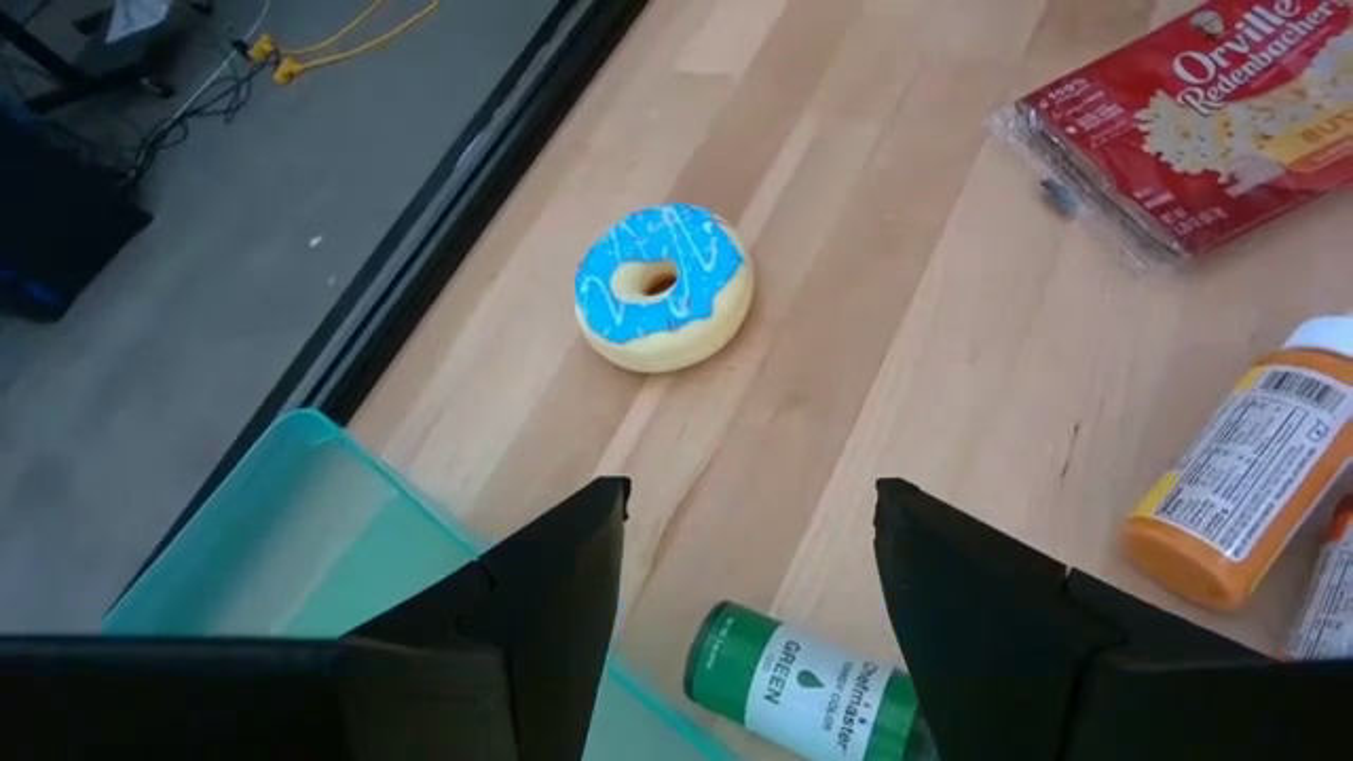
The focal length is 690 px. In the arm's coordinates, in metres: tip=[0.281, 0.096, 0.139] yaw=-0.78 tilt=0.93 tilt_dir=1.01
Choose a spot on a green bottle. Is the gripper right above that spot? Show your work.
Green bottle: at (814, 681)
Spot straight below the gripper: (828, 648)
Error right in the picture ≈ -0.004 m
Error up in the picture ≈ -0.010 m
Picture right, in the arm's axes = (cos(yaw), sin(yaw)) = (cos(-0.78), sin(-0.78)) = (0.711, -0.703)
Picture up, in the arm's axes = (-sin(yaw), cos(yaw)) = (0.703, 0.711)
Move = error right × picture right + error up × picture up = -0.004 × (0.711, -0.703) + (-0.010) × (0.703, 0.711) = (-0.010, -0.004) m
Goal = tip + move = (0.281, 0.096) + (-0.010, -0.004) = (0.271, 0.092) m
Length of the move = √((-0.010)² + (-0.004)²) = 0.011 m
Lined up (within 0.02 m)? 0.011 < 0.02, so yes
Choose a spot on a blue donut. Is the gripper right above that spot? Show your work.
Blue donut: at (660, 284)
Spot straight below the gripper: (828, 648)
Error right in the picture ≈ -0.059 m
Error up in the picture ≈ 0.165 m
Picture right, in the arm's axes = (cos(yaw), sin(yaw)) = (cos(-0.78), sin(-0.78)) = (0.711, -0.703)
Picture up, in the arm's axes = (-sin(yaw), cos(yaw)) = (0.703, 0.711)
Move = error right × picture right + error up × picture up = -0.059 × (0.711, -0.703) + 0.165 × (0.703, 0.711) = (0.074, 0.159) m
Goal = tip + move = (0.281, 0.096) + (0.074, 0.159) = (0.355, 0.255) m
Length of the move = √(0.074² + 0.159²) = 0.175 m
Lined up (within 0.02 m)? 0.175 ≥ 0.02, so no
